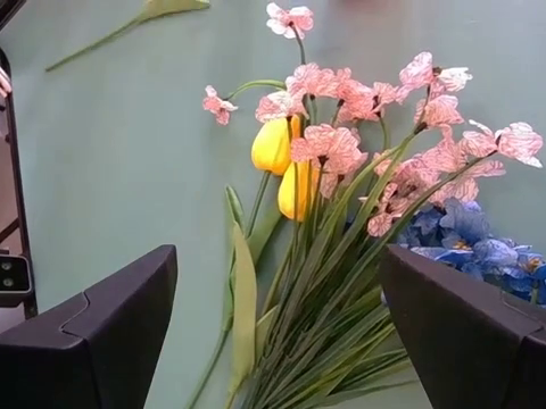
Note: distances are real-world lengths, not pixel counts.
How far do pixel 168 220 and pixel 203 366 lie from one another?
0.396 ft

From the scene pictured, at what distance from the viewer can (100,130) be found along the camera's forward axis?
1.297ft

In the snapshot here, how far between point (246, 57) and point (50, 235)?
278mm

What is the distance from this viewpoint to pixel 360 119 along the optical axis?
25.4cm

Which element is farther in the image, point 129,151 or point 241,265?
point 129,151

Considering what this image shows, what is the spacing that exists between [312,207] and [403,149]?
60mm

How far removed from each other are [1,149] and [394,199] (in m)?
2.718

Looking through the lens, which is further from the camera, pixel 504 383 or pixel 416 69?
pixel 416 69

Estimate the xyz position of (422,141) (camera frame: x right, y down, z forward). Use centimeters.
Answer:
(9.4, -4.0, 23.7)

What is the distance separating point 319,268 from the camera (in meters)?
0.211

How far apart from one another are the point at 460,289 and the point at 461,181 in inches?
4.85

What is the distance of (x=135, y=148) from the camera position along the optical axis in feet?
1.180

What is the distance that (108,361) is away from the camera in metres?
0.064

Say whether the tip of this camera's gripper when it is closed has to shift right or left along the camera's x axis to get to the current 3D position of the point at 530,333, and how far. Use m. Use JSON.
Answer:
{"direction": "right", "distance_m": 0.037}

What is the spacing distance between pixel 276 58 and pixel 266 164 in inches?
4.28

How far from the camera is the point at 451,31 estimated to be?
24.9 cm

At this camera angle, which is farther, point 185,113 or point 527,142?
point 185,113

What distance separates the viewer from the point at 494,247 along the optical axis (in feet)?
0.529

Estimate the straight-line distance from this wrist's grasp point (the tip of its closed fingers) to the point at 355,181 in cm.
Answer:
11.2

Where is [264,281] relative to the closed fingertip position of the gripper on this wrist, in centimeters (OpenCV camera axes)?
(-1.1, 3.5, 14.8)

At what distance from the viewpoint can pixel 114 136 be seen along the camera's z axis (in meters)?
0.380

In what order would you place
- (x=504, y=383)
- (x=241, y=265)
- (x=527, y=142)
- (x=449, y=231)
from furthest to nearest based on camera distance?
(x=241, y=265) > (x=449, y=231) > (x=527, y=142) > (x=504, y=383)

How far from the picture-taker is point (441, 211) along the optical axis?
198 millimetres

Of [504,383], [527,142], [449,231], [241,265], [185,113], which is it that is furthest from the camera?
[185,113]

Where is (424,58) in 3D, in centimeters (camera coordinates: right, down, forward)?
(7.0, -6.8, 17.5)

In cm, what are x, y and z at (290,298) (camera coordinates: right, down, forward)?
(1.0, 5.5, 21.7)

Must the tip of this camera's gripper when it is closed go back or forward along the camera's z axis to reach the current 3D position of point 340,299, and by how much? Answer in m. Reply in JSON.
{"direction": "forward", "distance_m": 0.097}
